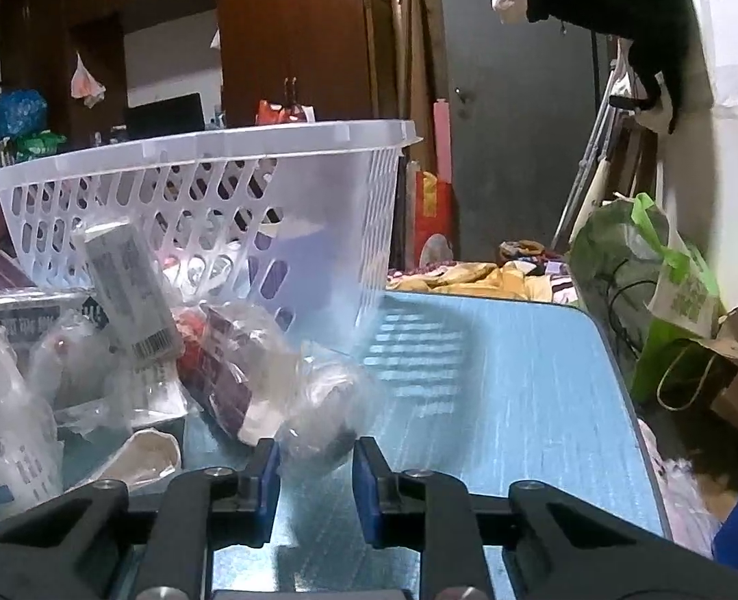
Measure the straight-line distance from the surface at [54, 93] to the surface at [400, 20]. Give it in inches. The surface at [54, 93] and the surface at [400, 20] are 87.1 in apart.
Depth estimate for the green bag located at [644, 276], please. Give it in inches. The range from the camera to the green bag located at [644, 276] is 32.1 in.
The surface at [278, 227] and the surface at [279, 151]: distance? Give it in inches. The vector from the surface at [278, 227] to the surface at [279, 151] has a length of 1.7 in.
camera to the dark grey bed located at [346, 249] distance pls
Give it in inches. This photo doesn't show any dark grey bed.
